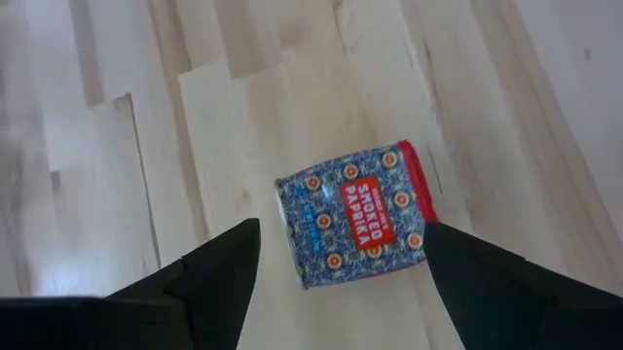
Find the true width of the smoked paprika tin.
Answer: Approximately 3.1 inches.
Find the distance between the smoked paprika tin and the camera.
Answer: Approximately 6.9 inches.
